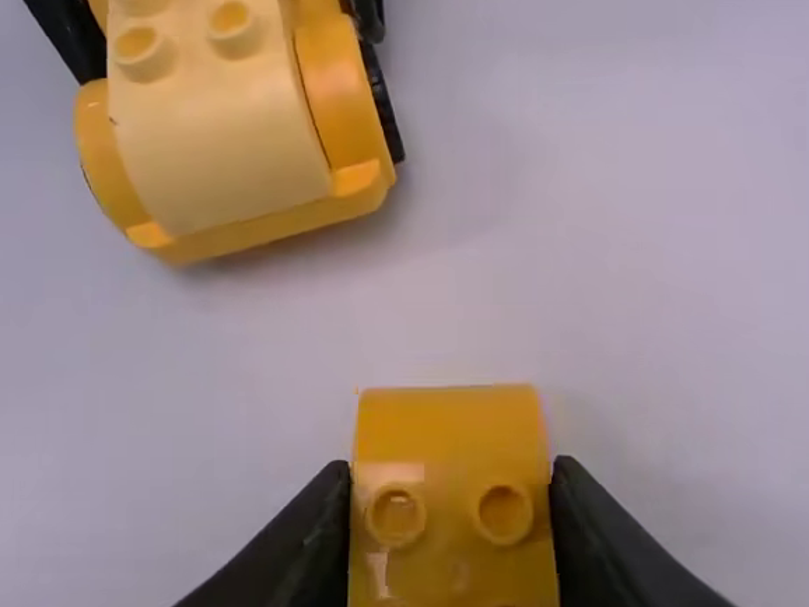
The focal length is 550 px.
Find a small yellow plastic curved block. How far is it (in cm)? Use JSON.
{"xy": [452, 540], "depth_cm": 8.1}
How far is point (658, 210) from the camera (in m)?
0.128
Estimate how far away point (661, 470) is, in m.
0.107
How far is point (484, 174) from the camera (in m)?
0.133
